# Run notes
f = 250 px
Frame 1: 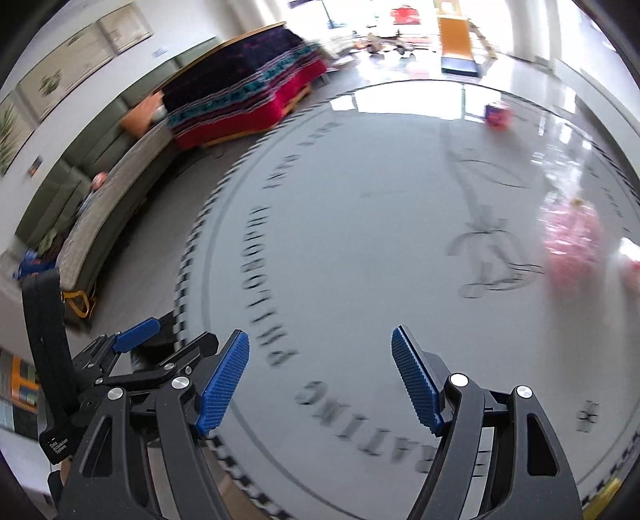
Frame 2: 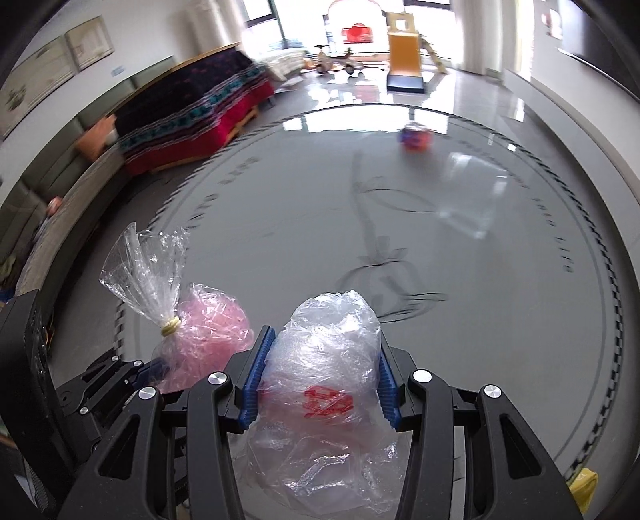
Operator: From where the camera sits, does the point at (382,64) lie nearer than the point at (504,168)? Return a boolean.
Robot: false
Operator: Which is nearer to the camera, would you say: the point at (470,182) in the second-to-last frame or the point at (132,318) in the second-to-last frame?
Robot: Should be the point at (470,182) in the second-to-last frame.
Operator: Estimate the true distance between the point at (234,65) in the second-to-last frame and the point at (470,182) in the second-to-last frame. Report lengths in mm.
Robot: 1287 millimeters or so.
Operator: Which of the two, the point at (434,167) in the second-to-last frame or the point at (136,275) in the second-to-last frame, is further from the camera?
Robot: The point at (136,275) in the second-to-last frame is farther.
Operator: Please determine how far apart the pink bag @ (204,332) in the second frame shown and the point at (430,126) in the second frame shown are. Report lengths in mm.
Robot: They're about 490 millimeters apart.
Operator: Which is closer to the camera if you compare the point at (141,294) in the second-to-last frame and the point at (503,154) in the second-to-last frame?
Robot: The point at (503,154) in the second-to-last frame is nearer.
